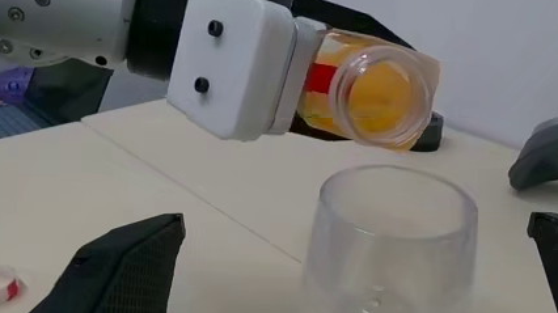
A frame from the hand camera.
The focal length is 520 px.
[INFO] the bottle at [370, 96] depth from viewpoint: 18.6 centimeters
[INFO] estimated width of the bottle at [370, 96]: 4.7 centimeters
